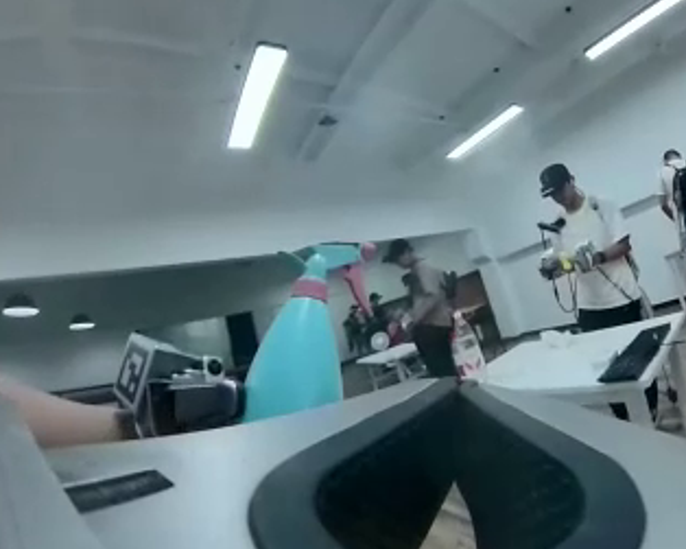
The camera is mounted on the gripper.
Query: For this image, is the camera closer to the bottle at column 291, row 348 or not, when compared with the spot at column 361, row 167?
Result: yep
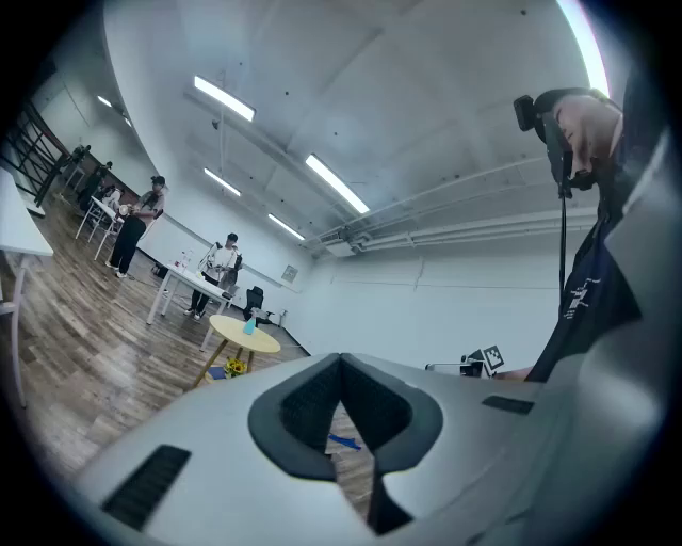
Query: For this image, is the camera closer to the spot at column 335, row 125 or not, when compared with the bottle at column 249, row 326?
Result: nope
